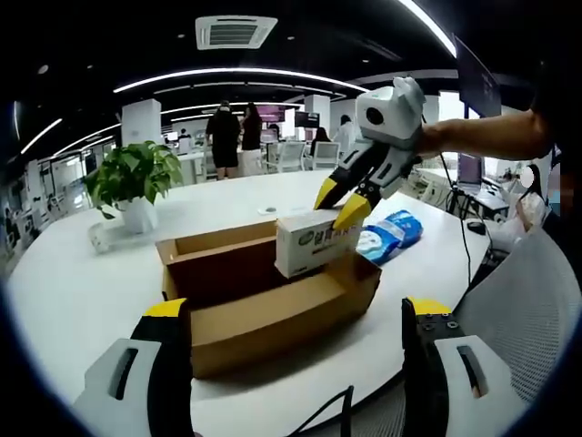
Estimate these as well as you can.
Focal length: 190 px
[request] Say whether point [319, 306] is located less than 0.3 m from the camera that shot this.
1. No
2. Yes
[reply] 2. Yes
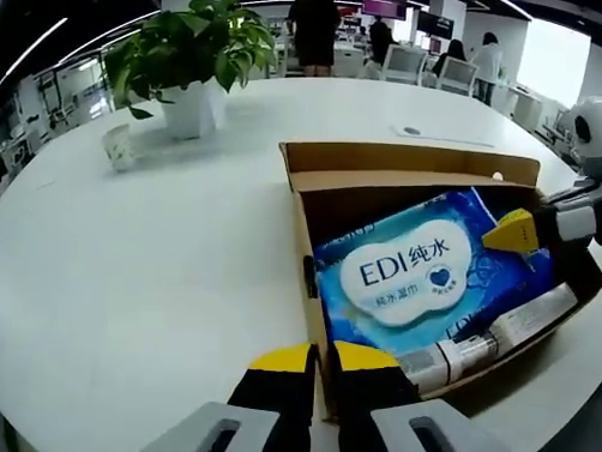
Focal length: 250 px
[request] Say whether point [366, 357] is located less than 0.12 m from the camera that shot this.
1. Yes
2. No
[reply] 1. Yes
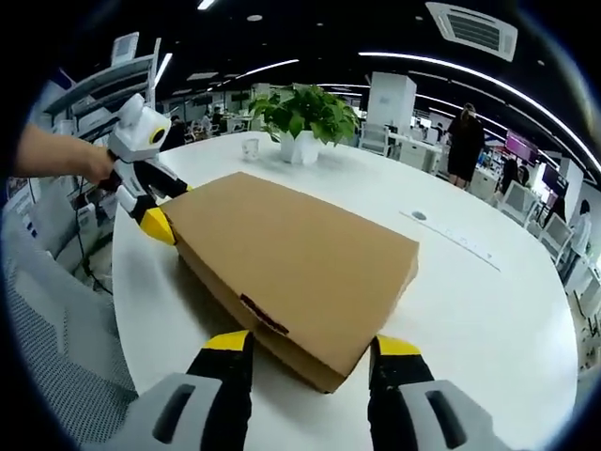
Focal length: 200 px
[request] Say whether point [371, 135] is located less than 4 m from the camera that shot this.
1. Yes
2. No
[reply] 1. Yes
